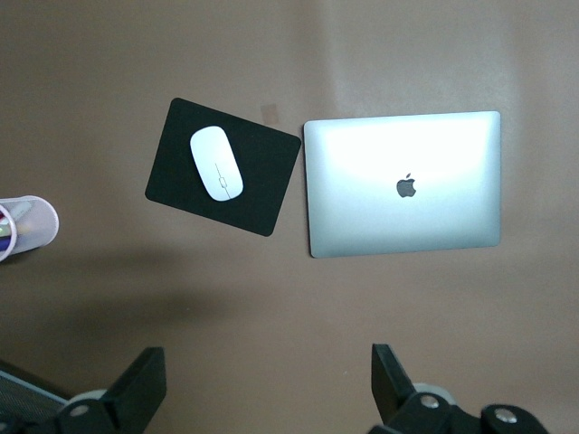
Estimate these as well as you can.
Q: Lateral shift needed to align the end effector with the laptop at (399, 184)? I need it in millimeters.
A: right: 175
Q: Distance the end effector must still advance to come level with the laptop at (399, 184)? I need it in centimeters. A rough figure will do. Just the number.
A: 39
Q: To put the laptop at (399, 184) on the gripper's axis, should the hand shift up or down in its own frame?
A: up
